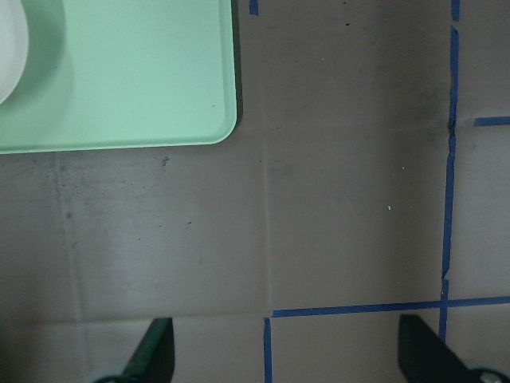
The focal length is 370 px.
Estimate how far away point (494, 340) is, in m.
0.510
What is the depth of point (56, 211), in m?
0.456
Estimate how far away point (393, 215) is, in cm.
47.2
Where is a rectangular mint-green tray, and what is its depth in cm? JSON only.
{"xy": [123, 73], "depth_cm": 42.8}
